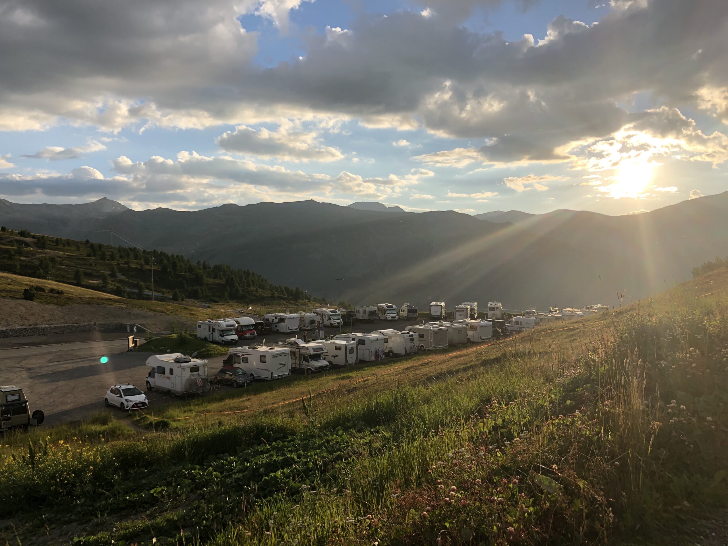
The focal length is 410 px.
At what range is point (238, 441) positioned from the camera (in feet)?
24.0

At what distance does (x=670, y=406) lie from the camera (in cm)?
393

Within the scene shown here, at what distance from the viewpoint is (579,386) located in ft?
17.0

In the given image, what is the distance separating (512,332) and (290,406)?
1295 inches

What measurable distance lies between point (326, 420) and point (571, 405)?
4.39 metres

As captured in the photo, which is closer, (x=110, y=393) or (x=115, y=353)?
(x=110, y=393)

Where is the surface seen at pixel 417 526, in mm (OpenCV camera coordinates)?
(386, 1816, 2932)

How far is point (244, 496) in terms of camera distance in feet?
15.0

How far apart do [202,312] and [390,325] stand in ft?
86.6

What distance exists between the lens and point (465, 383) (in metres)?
8.27

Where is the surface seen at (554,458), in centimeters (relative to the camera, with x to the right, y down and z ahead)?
(159, 155, 342)

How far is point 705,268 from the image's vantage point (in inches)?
1010

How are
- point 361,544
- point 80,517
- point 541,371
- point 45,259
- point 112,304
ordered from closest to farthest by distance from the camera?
point 361,544, point 80,517, point 541,371, point 112,304, point 45,259

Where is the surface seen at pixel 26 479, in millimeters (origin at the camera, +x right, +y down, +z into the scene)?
(-5064, 3101, 6145)

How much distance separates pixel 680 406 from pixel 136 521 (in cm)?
605

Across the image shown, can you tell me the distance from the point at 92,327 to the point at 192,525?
157 ft

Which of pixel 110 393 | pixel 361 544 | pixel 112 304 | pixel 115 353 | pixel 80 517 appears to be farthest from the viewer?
pixel 112 304

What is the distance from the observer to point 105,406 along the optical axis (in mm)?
19047

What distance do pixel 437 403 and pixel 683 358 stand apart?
3321 millimetres

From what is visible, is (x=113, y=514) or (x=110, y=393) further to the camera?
(x=110, y=393)

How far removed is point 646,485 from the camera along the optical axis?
3092 millimetres

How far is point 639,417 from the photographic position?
372 centimetres

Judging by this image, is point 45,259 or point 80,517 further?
point 45,259
